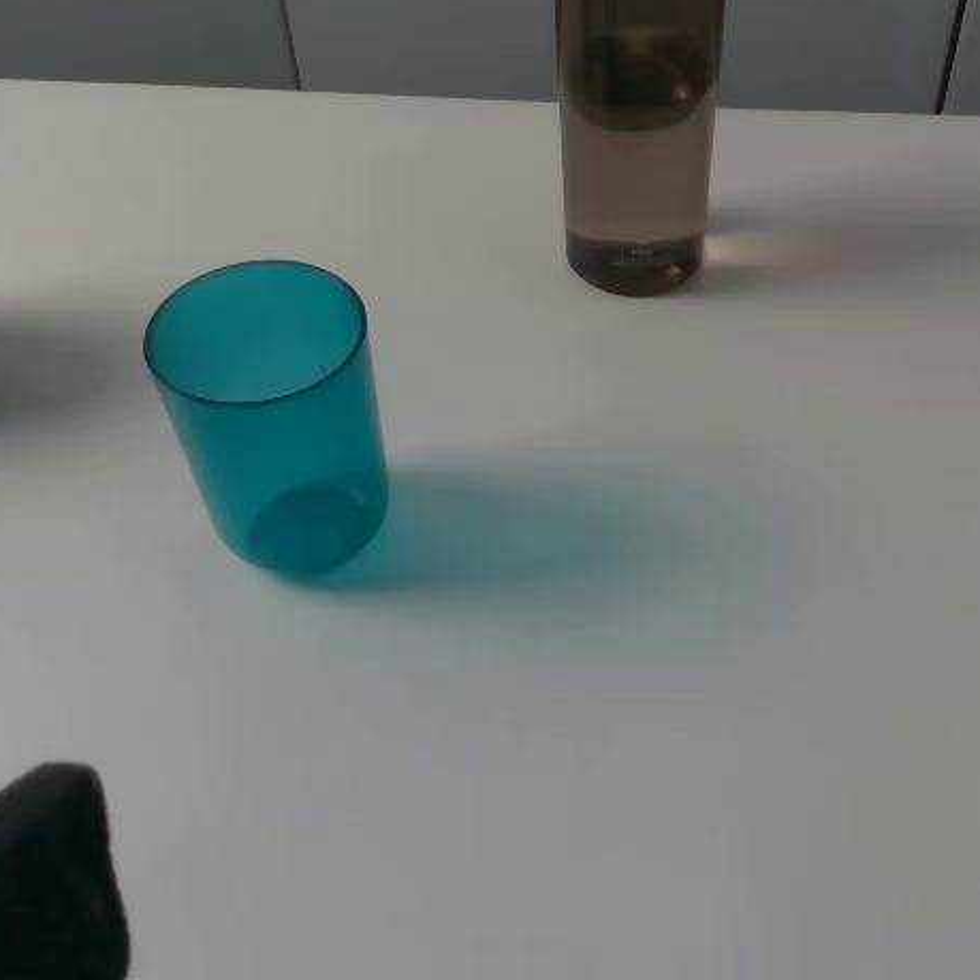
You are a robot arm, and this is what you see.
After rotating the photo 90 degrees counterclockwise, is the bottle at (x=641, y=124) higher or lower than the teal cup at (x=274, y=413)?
higher
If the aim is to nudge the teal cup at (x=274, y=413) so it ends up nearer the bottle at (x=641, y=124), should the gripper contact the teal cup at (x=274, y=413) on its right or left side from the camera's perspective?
left
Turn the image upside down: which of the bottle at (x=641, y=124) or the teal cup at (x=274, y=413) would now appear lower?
the bottle
